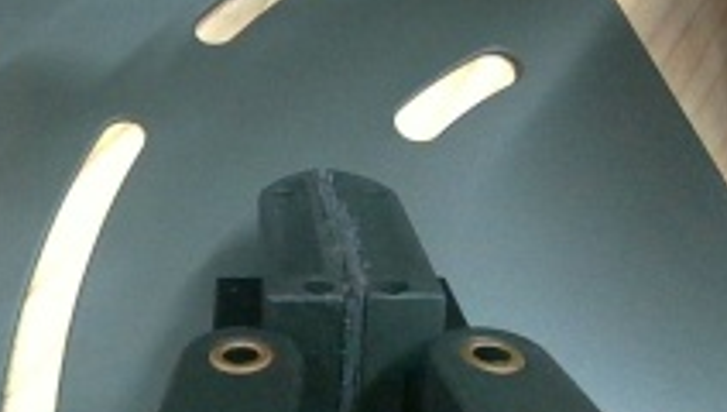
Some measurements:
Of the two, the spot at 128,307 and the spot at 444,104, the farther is the spot at 444,104.
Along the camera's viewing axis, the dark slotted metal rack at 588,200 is 119 millimeters out.
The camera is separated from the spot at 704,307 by 112 millimeters.
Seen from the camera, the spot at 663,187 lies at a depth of 121 millimeters.
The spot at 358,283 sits 75 millimeters from the camera.
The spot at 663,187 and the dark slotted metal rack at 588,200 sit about 12 millimeters from each other.
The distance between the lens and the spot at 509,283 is 111 millimeters.
